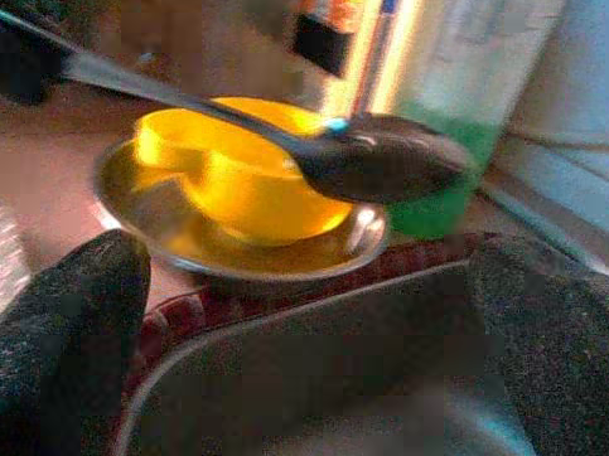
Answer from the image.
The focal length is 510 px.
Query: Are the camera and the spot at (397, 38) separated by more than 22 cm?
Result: Yep
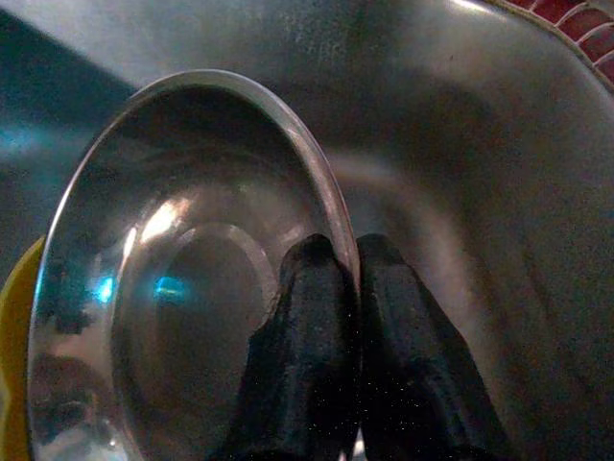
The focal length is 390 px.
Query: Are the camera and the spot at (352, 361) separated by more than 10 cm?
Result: Nope
